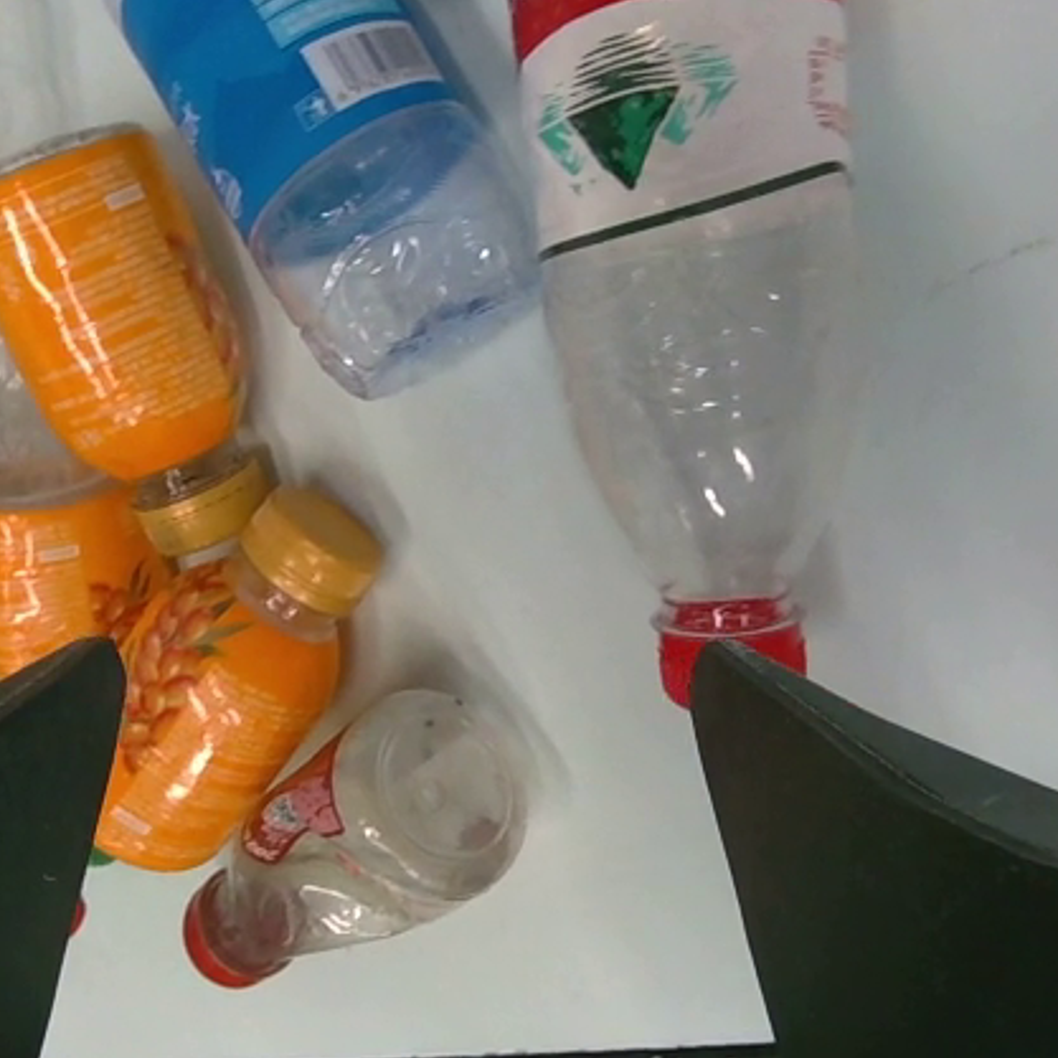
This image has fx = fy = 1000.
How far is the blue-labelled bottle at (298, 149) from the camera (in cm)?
22.7
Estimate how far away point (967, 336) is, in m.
0.210
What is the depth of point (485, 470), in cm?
27.9
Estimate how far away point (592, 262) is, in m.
0.188
